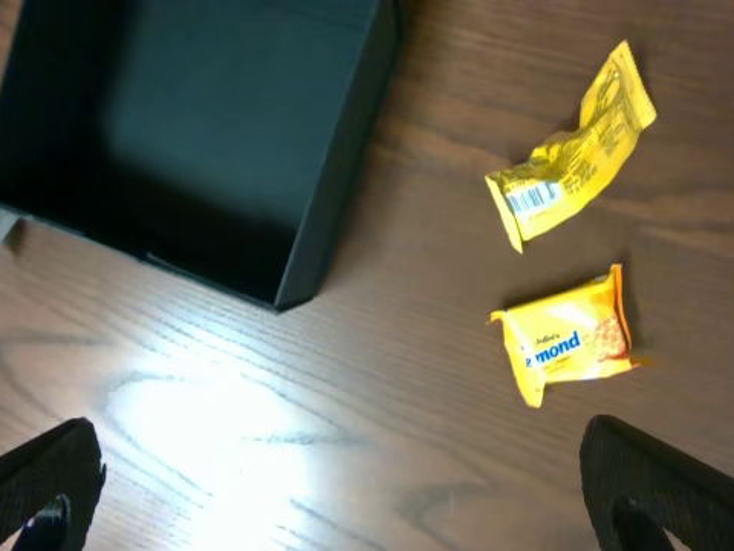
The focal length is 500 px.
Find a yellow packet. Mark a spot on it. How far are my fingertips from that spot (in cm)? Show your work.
Where the fingertips would meet: at (332, 455), depth: about 9.5 cm
Yellow packet: at (543, 190), depth: about 26.5 cm
Ahead = object depth - fingertip depth = 26.5 - 9.5 = 17.0 cm
Right of the fingertips: about 11.3 cm
Down from the fingertips: about -7.9 cm
Distance = sqrt(ahead^2 + right^2 + down^2) = sqrt(17.0^2 + 11.3^2 + (-7.9)^2) = 21.9 cm
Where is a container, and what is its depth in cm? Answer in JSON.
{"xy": [187, 107], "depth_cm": 33.9}
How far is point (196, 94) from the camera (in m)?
0.338
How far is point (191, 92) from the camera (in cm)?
33.8
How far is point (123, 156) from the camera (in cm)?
34.9
